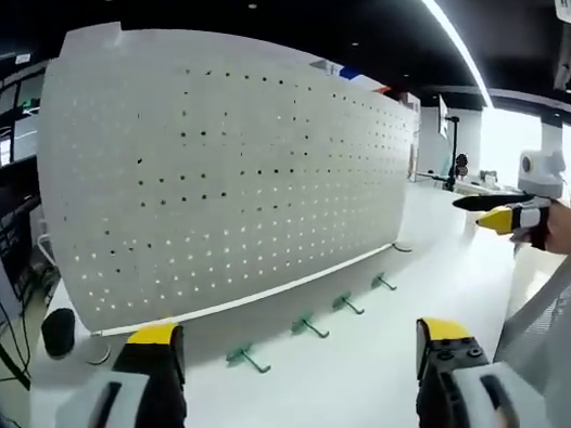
What's the depth to pixel (490, 176)? 2.66 m.
What's the camera depth reading for pixel (409, 63)? 2.92 m.
Depth to the white counter at (317, 398), please. 0.19 m.
If I drew a straight line from the white counter at (317, 398) to pixel (490, 176), how long would it be? 4.27 m.
What's the length of the vector from pixel (485, 189) to pixel (461, 244)? 3.09 m.
Please report the distance between the lens and pixel (485, 189). 2.44 m.
Which is further into the scene, pixel (320, 262) or pixel (409, 80)? Pixel (409, 80).
